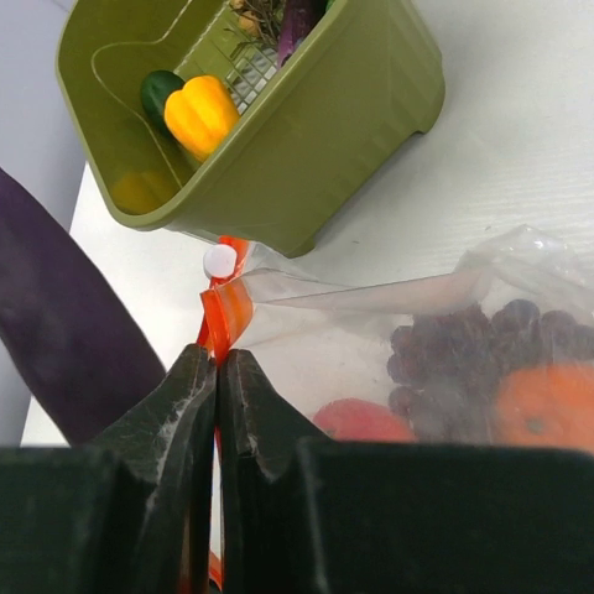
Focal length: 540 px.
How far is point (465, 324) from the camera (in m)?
0.359
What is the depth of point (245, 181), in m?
0.375
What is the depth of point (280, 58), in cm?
48.7
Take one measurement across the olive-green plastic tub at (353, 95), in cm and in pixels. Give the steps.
Physical size ≈ 31.5 cm
Edge pixels: (77, 128), (430, 128)
Size in the image = 430 − 77 = 353 px
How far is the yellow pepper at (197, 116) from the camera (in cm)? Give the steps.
Physical size ≈ 6.8 cm
Edge pixels: (176, 138), (225, 89)
Size in the image = √((225 − 176)² + (138 − 89)²) = 69 px
Distance = focal length × physical size / size in the image = 540 × 6.8 / 69 = 53.2 cm
